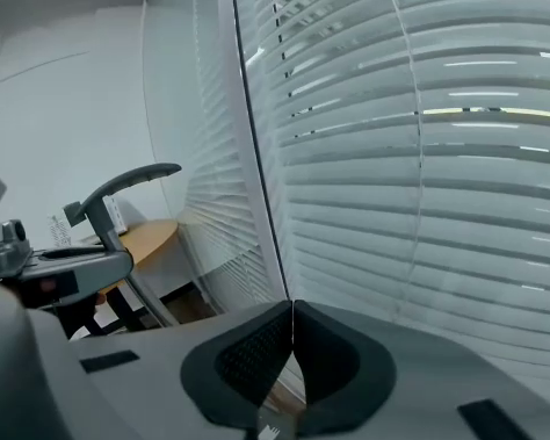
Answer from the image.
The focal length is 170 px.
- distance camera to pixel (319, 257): 190 millimeters.
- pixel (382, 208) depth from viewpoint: 118 millimeters.
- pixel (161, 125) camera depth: 576 millimeters.
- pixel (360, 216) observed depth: 135 millimeters.
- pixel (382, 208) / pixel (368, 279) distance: 74 millimeters.
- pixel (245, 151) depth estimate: 211 millimeters.
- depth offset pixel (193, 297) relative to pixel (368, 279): 1085 millimeters.
